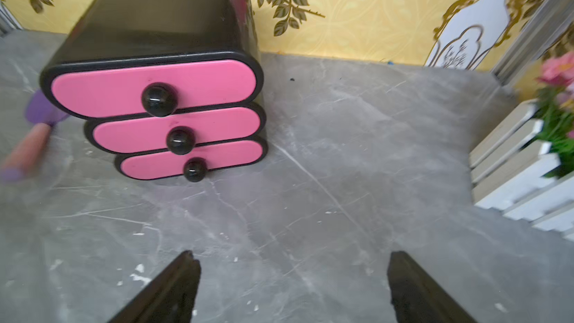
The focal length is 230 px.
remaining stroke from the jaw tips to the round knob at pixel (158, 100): 0.138 m
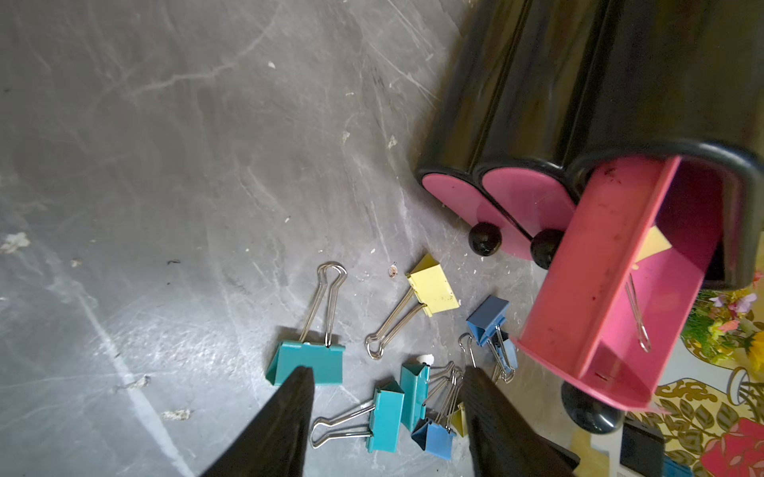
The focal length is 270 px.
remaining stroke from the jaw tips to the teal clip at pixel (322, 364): 0.071 m
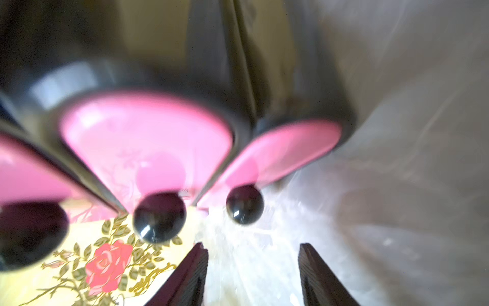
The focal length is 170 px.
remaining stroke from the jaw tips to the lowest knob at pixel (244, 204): 0.037 m
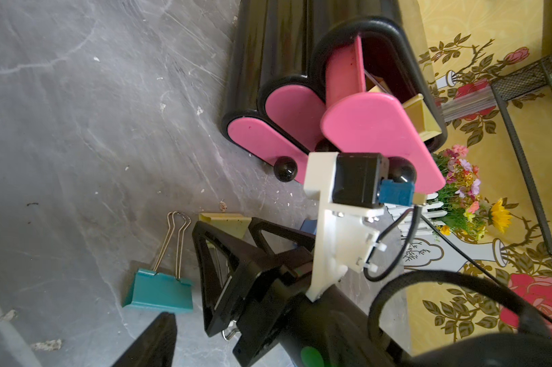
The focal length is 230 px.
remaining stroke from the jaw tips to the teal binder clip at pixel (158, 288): 0.069 m
